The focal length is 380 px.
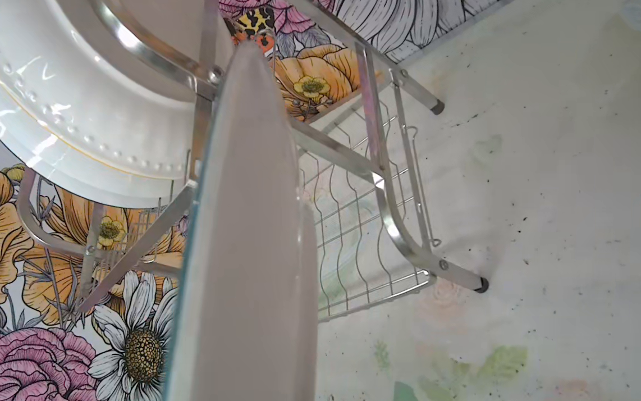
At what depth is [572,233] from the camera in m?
0.37

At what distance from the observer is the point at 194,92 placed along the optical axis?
0.25 metres

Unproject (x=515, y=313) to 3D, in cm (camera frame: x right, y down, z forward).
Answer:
(18.7, 10.6, 38.3)

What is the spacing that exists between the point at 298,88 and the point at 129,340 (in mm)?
580

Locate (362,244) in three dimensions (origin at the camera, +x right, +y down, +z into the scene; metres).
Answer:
(0.057, 0.063, 0.555)

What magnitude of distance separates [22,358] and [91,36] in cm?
65.2

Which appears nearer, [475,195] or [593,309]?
[593,309]

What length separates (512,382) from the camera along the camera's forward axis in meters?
0.36

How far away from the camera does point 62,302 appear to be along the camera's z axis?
25.80 inches

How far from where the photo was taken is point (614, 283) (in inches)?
13.34

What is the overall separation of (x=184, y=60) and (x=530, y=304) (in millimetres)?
362

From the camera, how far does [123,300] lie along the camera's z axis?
732 millimetres

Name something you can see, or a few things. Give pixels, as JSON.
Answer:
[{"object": "plate", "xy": [246, 296]}]

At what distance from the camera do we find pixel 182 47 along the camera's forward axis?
258mm

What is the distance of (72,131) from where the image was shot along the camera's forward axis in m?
0.21

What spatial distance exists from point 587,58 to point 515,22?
0.338ft

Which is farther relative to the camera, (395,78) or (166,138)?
(395,78)

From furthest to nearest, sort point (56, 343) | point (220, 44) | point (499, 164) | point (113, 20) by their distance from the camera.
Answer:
point (56, 343) → point (499, 164) → point (220, 44) → point (113, 20)
